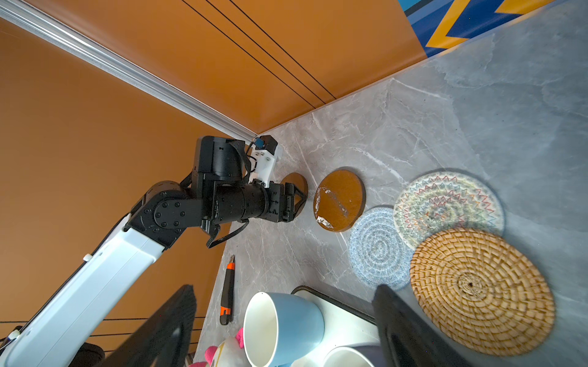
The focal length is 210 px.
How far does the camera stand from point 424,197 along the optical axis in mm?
268

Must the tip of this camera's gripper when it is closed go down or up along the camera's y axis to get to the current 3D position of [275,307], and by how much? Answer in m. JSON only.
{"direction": "down", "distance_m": 0.111}

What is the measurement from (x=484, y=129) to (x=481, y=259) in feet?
0.476

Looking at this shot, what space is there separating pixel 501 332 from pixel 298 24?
46.4 cm

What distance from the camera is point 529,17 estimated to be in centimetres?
25.4

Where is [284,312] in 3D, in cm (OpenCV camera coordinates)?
(-0.4, 17.0, 27.6)

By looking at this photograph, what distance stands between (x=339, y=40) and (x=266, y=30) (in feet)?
0.457

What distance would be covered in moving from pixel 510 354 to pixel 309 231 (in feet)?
0.938

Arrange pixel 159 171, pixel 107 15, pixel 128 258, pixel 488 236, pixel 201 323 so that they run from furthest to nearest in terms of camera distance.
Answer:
pixel 201 323
pixel 159 171
pixel 107 15
pixel 128 258
pixel 488 236

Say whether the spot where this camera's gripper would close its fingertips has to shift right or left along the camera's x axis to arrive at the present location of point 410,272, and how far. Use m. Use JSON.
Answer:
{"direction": "right", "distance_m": 0.151}

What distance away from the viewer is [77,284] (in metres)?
0.230

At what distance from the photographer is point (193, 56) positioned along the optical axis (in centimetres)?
50.8

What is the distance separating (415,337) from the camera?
6.5 centimetres

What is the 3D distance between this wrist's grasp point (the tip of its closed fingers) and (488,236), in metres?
0.235

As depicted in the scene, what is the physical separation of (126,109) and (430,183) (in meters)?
0.773

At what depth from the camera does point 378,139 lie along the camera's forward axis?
36.3 centimetres

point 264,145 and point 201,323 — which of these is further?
point 201,323

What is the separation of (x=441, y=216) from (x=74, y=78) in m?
0.860

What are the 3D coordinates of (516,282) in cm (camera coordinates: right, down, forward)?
(21.1, 9.0, 18.9)

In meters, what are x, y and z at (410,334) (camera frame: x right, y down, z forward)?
(0.040, 0.048, 0.067)

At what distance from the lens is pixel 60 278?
50.6 cm

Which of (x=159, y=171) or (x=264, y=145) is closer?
(x=264, y=145)

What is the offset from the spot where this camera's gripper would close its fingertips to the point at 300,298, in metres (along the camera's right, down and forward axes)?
(0.022, 0.129, 0.231)

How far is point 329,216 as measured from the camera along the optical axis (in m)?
0.376

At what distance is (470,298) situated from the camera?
0.208m

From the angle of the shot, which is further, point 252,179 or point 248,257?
point 248,257

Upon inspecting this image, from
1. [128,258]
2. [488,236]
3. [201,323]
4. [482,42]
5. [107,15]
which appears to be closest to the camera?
[488,236]
